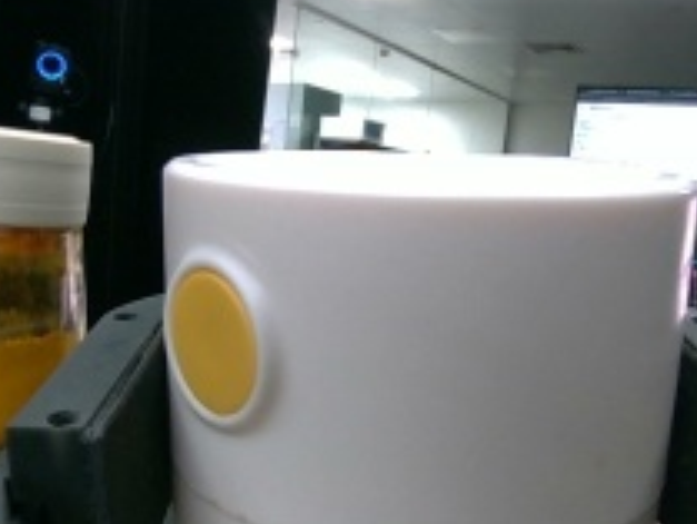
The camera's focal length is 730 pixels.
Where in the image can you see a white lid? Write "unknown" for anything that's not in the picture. (18, 178)
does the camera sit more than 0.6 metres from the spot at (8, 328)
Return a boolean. false
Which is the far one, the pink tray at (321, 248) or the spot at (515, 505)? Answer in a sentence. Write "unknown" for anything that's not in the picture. unknown
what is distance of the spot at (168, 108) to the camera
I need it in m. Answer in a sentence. The picture puts the spot at (168, 108) at a depth of 1.321 metres.
